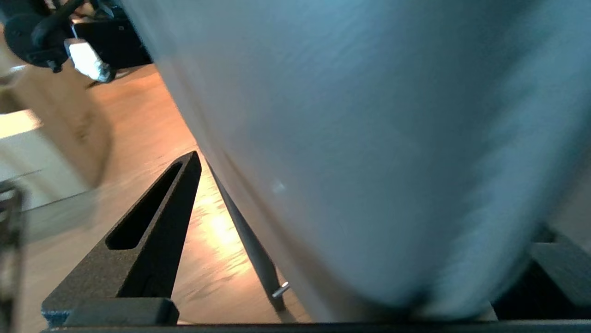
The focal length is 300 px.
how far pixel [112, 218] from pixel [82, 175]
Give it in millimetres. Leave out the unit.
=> 245
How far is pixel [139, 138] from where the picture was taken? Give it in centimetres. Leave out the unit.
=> 143.0
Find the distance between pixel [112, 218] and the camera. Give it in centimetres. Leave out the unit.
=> 105.4
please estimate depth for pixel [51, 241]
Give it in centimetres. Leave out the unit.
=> 100.5
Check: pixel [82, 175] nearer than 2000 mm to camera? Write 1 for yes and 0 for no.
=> 1
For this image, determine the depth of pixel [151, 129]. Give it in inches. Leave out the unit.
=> 58.1
